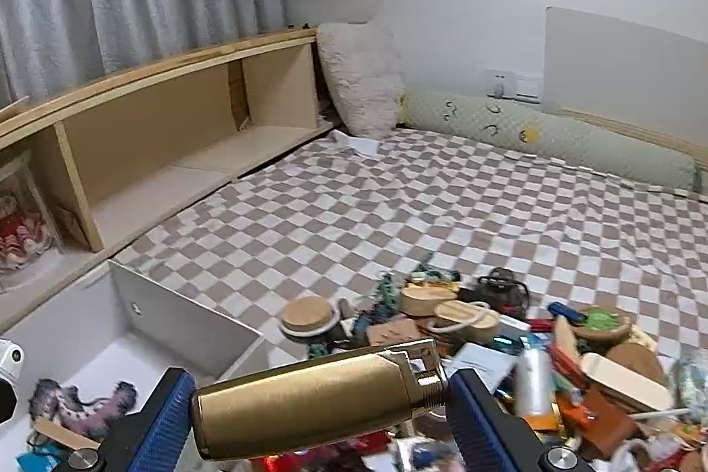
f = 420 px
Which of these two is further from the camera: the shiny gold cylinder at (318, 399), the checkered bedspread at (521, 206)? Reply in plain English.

The checkered bedspread is more distant.

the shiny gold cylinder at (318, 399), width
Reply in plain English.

23 mm wide.

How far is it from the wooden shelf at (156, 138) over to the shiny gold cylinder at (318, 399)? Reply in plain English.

They're about 1035 mm apart.

